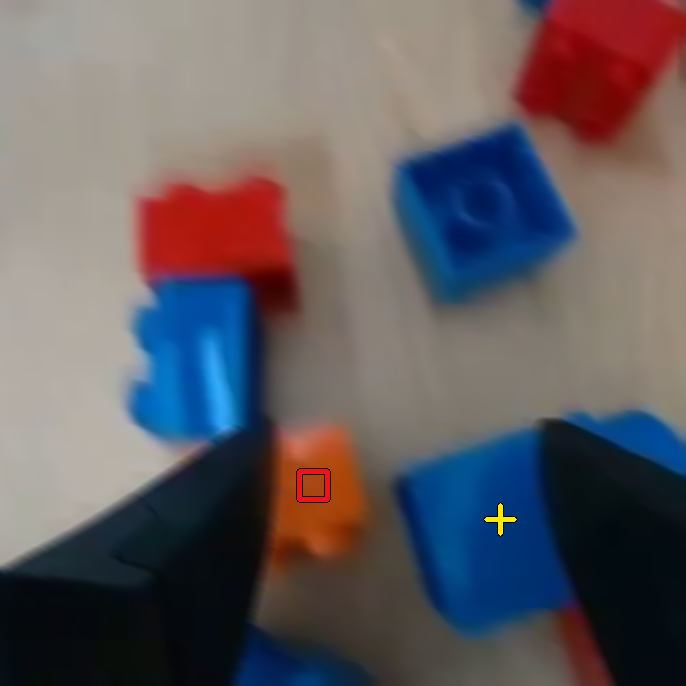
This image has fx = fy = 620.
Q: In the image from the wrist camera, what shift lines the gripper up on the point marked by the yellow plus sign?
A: Right 0.7 in, down 0.6 in
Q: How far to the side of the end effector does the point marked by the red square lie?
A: Left 0.7 in
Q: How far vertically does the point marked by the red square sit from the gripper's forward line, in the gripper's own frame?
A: Down 0.3 in
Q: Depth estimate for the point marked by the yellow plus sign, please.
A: 4.6 in
